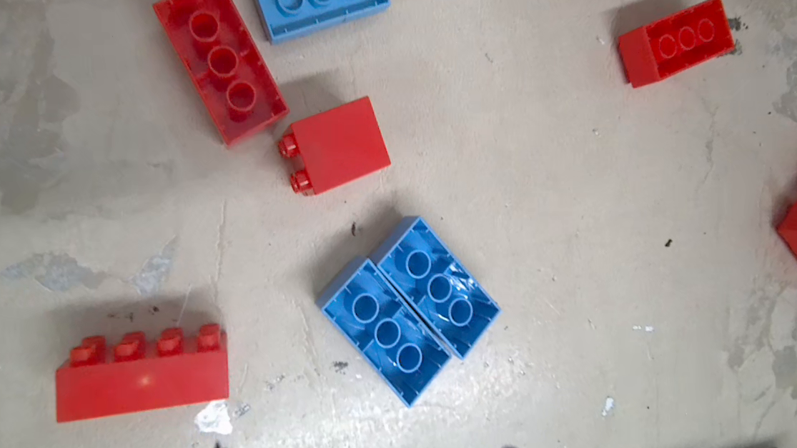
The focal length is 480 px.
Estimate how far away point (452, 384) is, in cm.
26.1
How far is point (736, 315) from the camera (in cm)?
31.7
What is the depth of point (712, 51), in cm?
29.1
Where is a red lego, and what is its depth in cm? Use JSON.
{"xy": [201, 21], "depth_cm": 21.5}
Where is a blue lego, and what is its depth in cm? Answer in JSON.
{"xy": [291, 15], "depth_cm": 23.2}
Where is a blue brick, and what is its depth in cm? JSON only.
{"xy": [415, 261], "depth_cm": 24.1}
